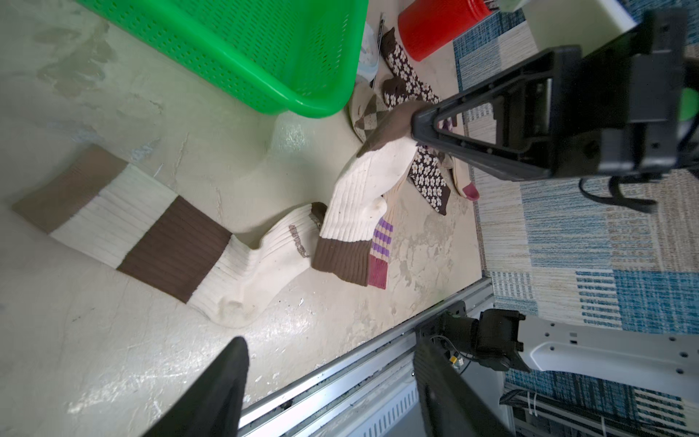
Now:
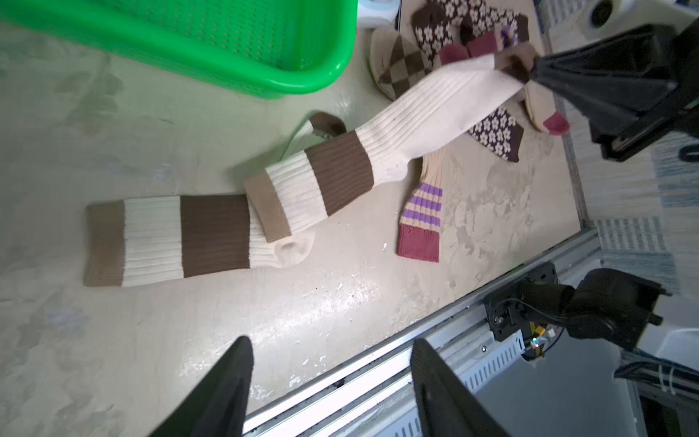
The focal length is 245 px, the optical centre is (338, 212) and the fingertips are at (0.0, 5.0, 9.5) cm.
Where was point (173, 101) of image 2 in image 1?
[168, 87]
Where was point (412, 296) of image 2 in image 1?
[361, 318]
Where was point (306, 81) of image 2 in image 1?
[314, 105]
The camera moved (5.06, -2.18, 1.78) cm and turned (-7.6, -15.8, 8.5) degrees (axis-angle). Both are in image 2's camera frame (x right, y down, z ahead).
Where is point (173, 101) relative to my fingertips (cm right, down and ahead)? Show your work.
Same point in image 1: (168, 87)
Lens distortion: small
Without the rotation = (168, 87) rotated by (7.6, 15.8, -8.5) degrees = (230, 86)
Shift in x = 230 - 173 = 57 px
Pixels from centre = 230 - 338 = -108 px
Depth = (focal length * move right - pixels from centre * move ahead) / shift = (245 * 5.06 - (-108) * 1.78) / 57 = (1239.7 - (-192.24)) / 57 = 1431.94 / 57 = 25.1 cm
Right of the camera: about -16.9 cm
Down from the camera: about -10.7 cm
Offset = (right, down, depth) - fingertips = (-16.9, -10.7, 25.1) - (0.0, 5.0, 9.5) = (-16.9, -15.7, 15.6) cm
If I closed now, would that point be between the fingertips? no
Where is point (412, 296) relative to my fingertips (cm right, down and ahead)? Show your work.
Same point in image 1: (361, 318)
Lens distortion: small
Without the rotation = (361, 318) rotated by (7.6, 15.8, -8.5) degrees = (444, 278)
Shift in x = 444 - 412 = 32 px
Pixels from centre = 444 - 338 = 106 px
Depth = (focal length * move right - pixels from centre * move ahead) / shift = (245 * 5.06 - 106 * 1.78) / 32 = (1239.7 - 188.68) / 32 = 1051.02 / 32 = 32.8 cm
Right of the camera: about 9.9 cm
Down from the camera: about 10.6 cm
Offset = (right, down, depth) - fingertips = (9.9, 10.6, 32.8) - (0.0, 5.0, 9.5) = (9.9, 5.6, 23.3) cm
If I closed now, would that point be between the fingertips? no
